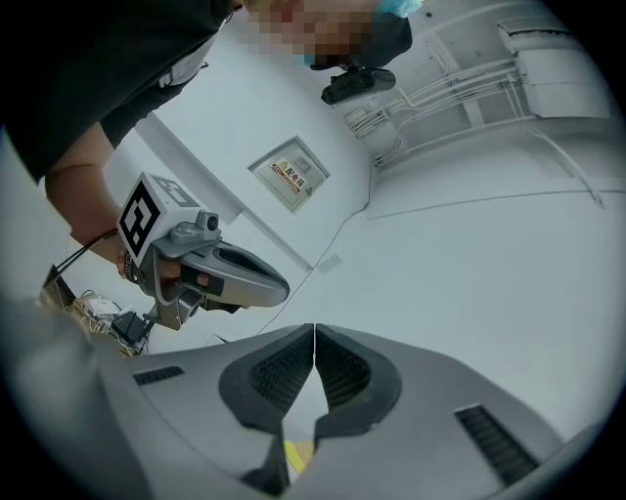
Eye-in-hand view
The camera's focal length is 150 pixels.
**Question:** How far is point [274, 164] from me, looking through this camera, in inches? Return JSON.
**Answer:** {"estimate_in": 40.8}

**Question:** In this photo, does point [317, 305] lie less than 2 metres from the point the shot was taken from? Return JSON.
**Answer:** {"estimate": true}

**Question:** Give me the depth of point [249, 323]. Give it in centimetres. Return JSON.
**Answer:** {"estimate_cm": 93.7}

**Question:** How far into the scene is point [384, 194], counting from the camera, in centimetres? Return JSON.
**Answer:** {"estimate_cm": 138.8}

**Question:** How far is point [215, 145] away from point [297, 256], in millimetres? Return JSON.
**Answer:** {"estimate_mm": 1001}

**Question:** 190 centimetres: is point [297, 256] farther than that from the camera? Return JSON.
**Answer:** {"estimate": false}

